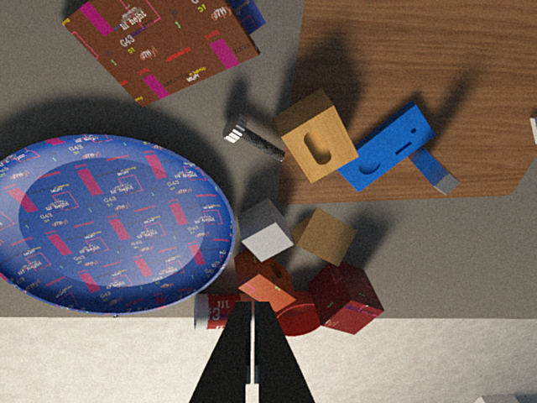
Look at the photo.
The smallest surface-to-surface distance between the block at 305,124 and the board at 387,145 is 1.7 centimeters.
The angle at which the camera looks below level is 50 degrees.
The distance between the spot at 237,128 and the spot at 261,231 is 12.3 centimeters.
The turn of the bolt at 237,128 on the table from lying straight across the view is 39 degrees.
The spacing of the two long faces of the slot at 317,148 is 1.7 centimeters.
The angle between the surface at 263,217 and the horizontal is 90 degrees.
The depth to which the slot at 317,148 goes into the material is 0.7 centimeters.
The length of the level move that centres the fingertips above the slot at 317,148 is 13.0 centimeters.
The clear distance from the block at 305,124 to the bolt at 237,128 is 0.8 centimeters.
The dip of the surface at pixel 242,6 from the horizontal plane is 0 degrees.
